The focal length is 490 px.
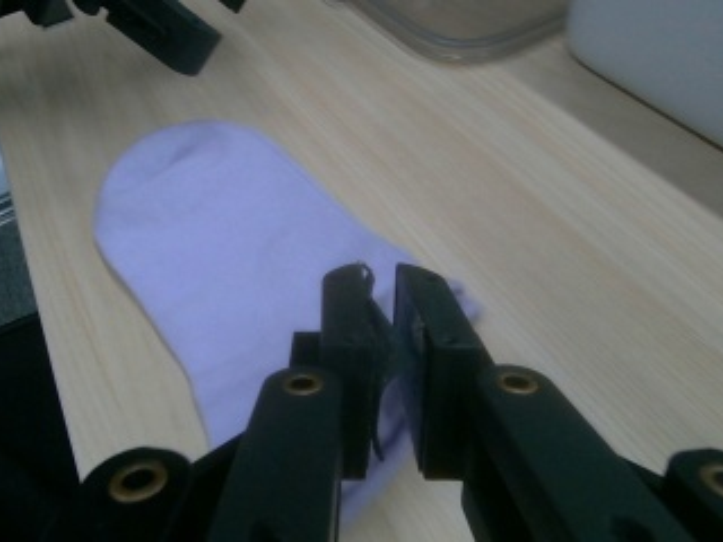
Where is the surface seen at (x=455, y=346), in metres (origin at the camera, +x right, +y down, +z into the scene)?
(0.013, 0.011, 0.072)

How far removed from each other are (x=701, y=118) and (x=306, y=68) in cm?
18.0

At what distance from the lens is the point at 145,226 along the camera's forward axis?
20.0cm

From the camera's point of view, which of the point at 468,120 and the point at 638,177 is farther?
the point at 468,120

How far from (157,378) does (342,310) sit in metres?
0.11

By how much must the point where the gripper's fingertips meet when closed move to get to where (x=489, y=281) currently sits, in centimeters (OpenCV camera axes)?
(4.3, -0.3, 6.6)

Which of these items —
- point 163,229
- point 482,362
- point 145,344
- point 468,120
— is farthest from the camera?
point 468,120

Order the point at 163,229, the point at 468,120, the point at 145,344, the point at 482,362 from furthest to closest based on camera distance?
the point at 468,120 > the point at 163,229 > the point at 145,344 > the point at 482,362

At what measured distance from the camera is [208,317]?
0.572 feet

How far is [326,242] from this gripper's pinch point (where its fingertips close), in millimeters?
83

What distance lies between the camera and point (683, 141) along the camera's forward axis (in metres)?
0.21

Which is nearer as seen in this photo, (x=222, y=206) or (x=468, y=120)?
(x=222, y=206)

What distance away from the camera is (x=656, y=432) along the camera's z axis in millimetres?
147

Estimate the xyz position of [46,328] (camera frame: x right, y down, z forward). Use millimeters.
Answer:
(-117, 21, 174)

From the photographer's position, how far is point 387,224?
196 mm

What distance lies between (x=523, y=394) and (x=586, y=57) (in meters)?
0.22

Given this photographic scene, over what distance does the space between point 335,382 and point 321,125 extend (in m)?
0.19

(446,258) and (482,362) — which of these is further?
(446,258)

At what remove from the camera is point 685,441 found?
0.14 meters

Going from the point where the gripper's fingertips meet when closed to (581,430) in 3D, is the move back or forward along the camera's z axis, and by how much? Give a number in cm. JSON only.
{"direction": "back", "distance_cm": 5.3}

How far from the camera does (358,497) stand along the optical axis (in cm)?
13.8

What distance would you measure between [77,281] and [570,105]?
0.23 metres

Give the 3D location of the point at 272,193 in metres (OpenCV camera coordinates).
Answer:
(-0.038, -0.033, 0.207)

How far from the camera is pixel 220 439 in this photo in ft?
0.49

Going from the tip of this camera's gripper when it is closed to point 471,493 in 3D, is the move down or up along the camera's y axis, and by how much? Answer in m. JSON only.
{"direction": "down", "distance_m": 0.025}

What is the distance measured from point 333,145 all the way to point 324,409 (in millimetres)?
179

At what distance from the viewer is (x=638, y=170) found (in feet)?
0.67
